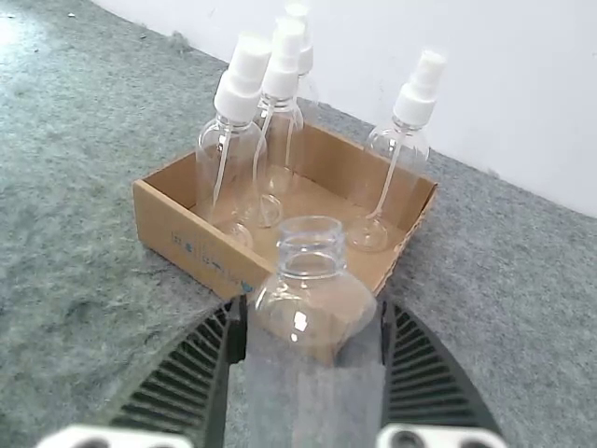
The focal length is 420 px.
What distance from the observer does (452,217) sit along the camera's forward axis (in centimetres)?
36.3

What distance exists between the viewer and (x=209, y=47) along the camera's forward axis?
1.740 ft

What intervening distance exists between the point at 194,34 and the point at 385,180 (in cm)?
36.3

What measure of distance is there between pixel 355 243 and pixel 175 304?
13.6 cm

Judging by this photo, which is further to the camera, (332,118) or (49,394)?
(332,118)

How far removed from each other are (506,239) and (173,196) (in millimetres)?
267

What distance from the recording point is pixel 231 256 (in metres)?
0.235

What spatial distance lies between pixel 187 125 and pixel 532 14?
324mm

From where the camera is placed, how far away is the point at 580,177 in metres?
0.415

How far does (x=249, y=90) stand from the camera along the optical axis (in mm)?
223

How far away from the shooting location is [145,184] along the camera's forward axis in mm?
253

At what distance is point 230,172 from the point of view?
0.265m

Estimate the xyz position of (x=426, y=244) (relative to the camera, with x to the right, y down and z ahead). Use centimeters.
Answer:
(9.4, 1.5, 33.0)

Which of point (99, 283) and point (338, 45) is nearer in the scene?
point (99, 283)

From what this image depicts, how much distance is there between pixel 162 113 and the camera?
41.0cm

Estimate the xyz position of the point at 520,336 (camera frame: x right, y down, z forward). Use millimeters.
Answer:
(141, 74, 280)

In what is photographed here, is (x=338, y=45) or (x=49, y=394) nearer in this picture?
(x=49, y=394)

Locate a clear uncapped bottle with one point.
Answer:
[312,293]
